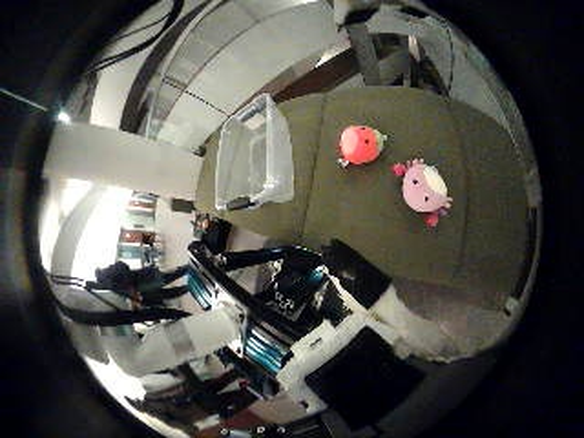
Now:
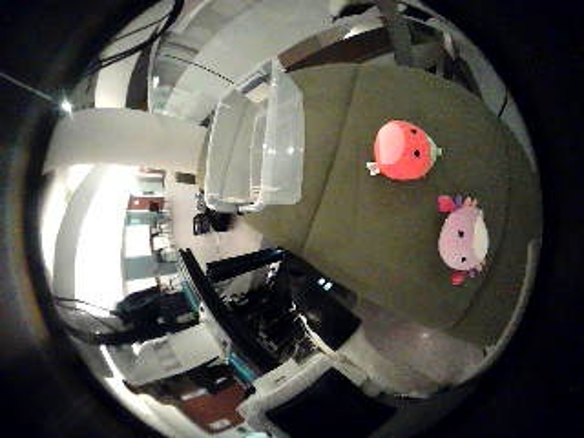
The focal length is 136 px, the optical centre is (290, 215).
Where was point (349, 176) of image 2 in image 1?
[328, 172]
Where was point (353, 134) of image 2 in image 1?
[326, 143]
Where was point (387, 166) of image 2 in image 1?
[351, 157]
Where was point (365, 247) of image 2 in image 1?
[351, 220]
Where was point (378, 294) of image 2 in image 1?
[372, 258]
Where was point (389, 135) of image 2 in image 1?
[347, 136]
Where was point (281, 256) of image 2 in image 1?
[283, 254]
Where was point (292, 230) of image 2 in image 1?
[291, 223]
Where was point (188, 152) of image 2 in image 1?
[187, 176]
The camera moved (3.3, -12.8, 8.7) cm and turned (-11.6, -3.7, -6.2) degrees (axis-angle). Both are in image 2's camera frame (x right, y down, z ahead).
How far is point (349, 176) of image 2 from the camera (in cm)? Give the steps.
Match in image 1: (328, 172)
Lens distortion: small
Without the rotation = (328, 172) rotated by (11.6, 3.7, 6.2) degrees = (348, 143)
Shift in y = 143 - 176 = -33 px
Pixels from centre = 143 - 215 = -72 px
Depth = (focal length × move down - pixels from centre × move ahead) / shift = (136 × (-12.8) - (-72) × 8.7) / (-33) = (-1740.8 - (-626.4)) / (-33) = -1114.4 / (-33) = 33.8 cm
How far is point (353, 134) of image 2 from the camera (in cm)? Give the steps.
Match in image 1: (326, 143)
Lens distortion: too large to triangulate
Estimated depth ≈ 32.4 cm
